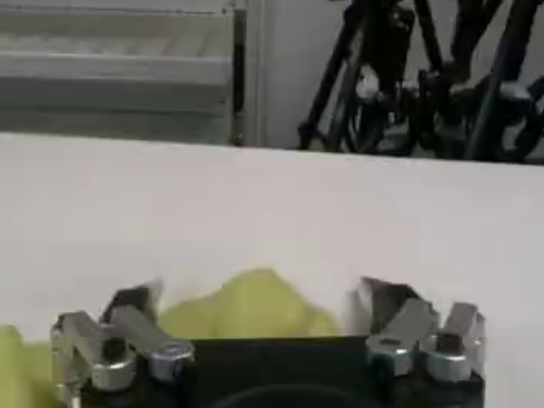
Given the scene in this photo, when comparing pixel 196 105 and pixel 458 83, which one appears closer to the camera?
pixel 458 83

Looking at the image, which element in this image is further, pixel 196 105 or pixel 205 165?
pixel 196 105

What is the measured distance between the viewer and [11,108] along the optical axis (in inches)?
46.61

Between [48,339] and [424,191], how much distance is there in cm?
22.1

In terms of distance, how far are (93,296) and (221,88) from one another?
0.977 metres

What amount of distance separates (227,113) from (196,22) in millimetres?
220

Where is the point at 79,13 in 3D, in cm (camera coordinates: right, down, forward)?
(-41.9, -41.5, 107.7)

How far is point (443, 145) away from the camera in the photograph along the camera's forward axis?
3.192ft

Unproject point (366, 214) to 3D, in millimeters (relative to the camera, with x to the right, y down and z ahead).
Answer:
(51, 6, 284)

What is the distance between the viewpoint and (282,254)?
0.811 ft

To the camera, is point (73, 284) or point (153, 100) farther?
point (153, 100)

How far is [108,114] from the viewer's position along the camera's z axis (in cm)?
118.8

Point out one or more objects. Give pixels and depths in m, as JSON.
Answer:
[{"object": "T-shirt", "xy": [247, 307], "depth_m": 0.207}]

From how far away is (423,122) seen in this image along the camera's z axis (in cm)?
92.9

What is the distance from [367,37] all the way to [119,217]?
0.689 m

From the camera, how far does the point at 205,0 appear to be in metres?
1.087

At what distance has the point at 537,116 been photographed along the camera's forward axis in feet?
3.378

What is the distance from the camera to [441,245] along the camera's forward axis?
0.855 feet
